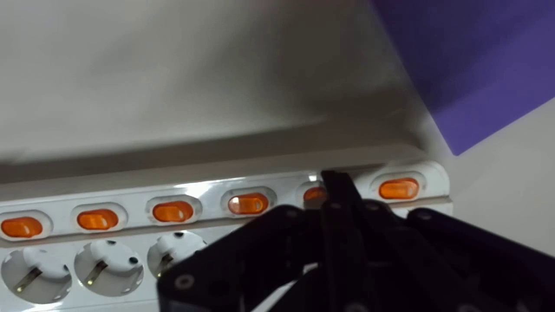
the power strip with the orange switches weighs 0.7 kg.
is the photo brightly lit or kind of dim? kind of dim
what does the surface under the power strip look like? plain, pale greyish
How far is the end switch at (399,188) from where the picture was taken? About 17.7cm from the camera.
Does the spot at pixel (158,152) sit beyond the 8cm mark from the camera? Yes
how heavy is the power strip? the power strip weighs 0.7 kg.
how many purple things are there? just one
